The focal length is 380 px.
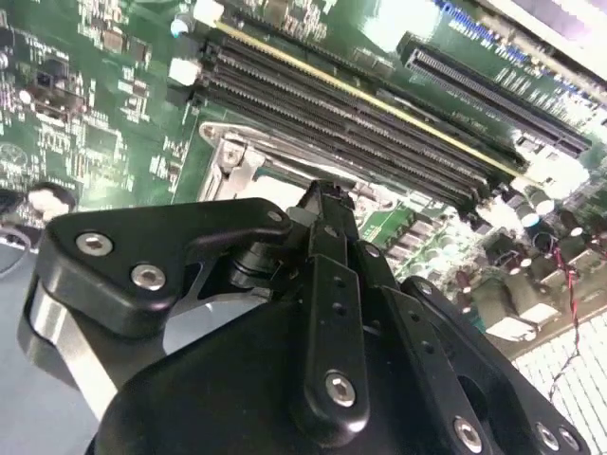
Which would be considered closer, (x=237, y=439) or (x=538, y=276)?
(x=237, y=439)

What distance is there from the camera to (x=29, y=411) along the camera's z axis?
0.18 metres

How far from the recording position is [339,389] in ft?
0.20

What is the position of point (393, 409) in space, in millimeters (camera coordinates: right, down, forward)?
(17, 35, 71)

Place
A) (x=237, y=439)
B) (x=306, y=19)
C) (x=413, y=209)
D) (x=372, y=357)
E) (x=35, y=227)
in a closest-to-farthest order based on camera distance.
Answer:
(x=237, y=439)
(x=372, y=357)
(x=306, y=19)
(x=413, y=209)
(x=35, y=227)

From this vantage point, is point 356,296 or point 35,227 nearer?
point 356,296

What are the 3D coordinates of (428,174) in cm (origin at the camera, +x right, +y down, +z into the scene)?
(6.0, -2.4, 17.7)

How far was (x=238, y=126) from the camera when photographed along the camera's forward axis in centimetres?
16.6

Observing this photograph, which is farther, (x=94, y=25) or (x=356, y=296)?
(x=94, y=25)

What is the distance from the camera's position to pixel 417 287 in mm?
116

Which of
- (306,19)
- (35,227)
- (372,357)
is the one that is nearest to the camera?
(372,357)

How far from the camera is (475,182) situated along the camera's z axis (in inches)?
6.97

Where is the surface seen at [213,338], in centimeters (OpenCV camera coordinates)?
(-1.6, 2.1, 6.9)

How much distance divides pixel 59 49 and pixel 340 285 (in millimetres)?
146

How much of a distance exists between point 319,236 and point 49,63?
0.436 feet

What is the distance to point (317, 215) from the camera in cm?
13.4

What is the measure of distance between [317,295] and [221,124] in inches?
4.29

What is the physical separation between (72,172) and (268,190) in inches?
3.98

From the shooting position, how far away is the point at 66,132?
173mm

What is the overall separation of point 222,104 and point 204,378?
0.403ft

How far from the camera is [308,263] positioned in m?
0.10

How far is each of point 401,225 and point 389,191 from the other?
25 millimetres

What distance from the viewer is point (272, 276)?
0.363 feet
